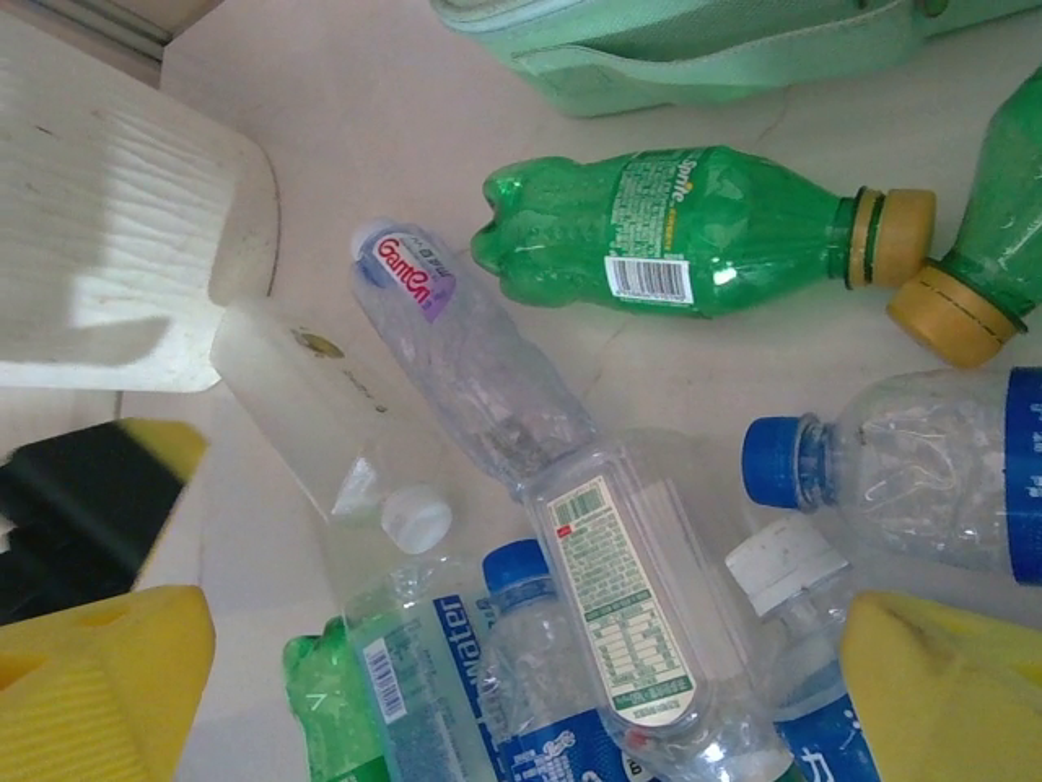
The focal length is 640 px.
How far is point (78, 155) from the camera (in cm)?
36.4
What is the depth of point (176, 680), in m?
0.086
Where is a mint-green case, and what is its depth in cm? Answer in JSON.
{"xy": [595, 56], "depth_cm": 23.3}
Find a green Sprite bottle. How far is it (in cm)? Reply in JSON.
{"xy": [710, 232], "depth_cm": 20.4}
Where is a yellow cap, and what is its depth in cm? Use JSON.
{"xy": [946, 316], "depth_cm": 17.1}
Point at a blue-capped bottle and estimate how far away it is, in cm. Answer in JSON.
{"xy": [928, 463], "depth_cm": 16.3}
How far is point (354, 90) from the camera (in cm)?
43.7
